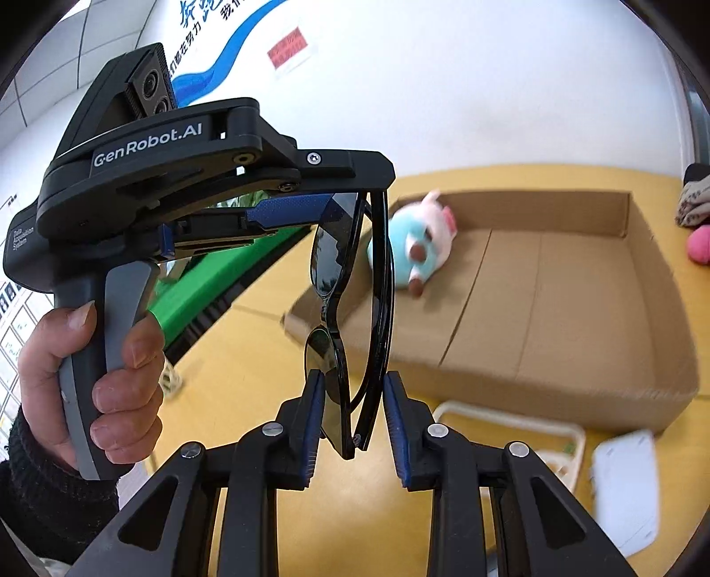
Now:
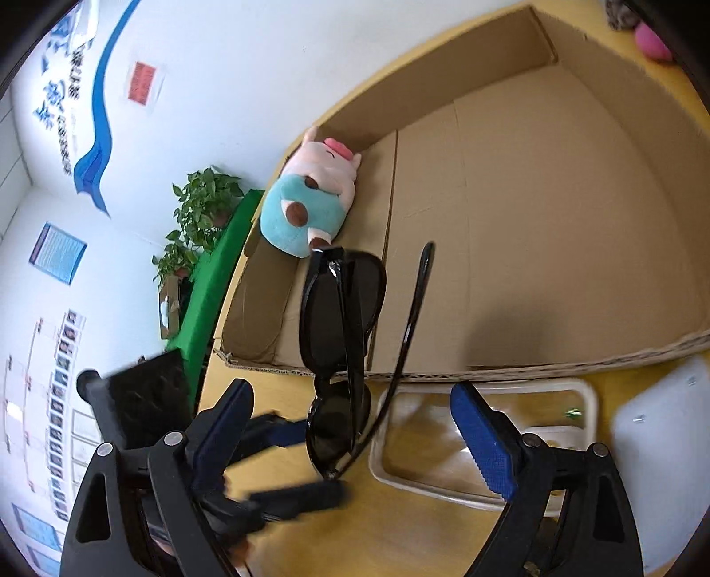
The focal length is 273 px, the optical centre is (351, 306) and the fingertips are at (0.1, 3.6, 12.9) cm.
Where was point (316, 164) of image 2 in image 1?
[436, 223]
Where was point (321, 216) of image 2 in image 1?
[425, 263]
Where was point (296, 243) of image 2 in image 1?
[402, 273]
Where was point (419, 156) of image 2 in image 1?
[504, 258]
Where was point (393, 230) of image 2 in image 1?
[472, 298]
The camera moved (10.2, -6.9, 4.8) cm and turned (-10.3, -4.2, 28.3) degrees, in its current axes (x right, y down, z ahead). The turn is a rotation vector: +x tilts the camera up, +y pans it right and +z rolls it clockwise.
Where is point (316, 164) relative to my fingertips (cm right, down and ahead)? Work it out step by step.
In image 1: (436, 223)
Lens distortion: too large to triangulate
Estimated depth ≈ 28.3 cm
Right of the camera ≈ -4.0 cm
Down from the camera ≈ -16.4 cm
From the fingertips = (right, down, depth) − fingertips = (-4.0, -16.4, 28.3) − (0.1, 3.6, 12.9) = (-4.1, -20.0, 15.4) cm
Would the fingertips close on that exact spot? no
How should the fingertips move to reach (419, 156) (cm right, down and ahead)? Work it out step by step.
In image 1: (504, 258)
Lens distortion: too large to triangulate
Estimated depth ≈ 26.8 cm
Right of the camera ≈ 7.6 cm
Down from the camera ≈ -17.0 cm
From the fingertips = (right, down, depth) − fingertips = (7.6, -17.0, 26.8) − (0.1, 3.6, 12.9) = (7.5, -20.6, 13.9) cm
Would the fingertips close on that exact spot? no
